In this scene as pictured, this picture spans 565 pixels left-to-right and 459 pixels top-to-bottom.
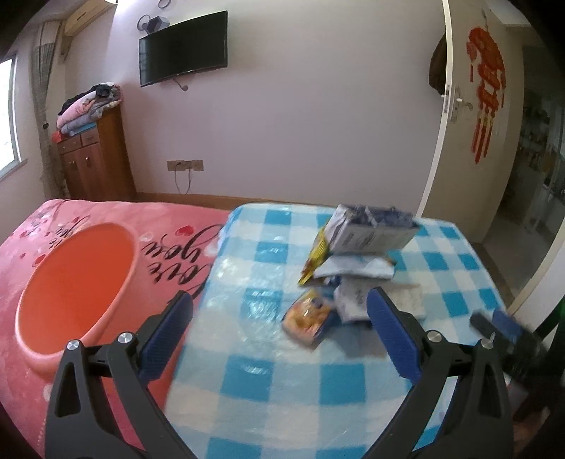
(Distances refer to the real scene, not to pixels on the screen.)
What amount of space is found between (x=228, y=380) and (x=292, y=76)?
4.725 ft

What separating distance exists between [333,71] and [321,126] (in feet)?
1.249

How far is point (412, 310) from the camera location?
24.0 centimetres

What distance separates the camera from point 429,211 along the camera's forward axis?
1042mm

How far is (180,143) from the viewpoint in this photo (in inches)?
57.41

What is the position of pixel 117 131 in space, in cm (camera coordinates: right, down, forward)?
(-141.1, -86.1, 134.3)

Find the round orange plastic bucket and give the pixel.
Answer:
(70, 282)

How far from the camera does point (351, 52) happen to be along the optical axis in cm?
92.5

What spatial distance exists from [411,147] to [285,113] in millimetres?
892

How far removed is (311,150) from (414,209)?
0.939m

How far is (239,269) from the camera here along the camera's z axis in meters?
0.353

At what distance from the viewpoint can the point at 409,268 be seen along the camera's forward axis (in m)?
0.353

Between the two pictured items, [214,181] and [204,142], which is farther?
[214,181]

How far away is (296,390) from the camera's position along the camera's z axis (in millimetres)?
199

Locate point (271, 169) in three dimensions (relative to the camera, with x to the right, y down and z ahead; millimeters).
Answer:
(-57, -433, 1500)

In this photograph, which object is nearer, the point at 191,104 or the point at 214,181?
the point at 191,104

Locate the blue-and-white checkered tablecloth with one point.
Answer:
(282, 381)

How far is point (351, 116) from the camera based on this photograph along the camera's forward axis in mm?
1187

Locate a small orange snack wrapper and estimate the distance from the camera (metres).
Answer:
(307,320), 0.265 metres

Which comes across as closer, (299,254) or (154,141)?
(299,254)

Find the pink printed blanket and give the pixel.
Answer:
(170, 243)
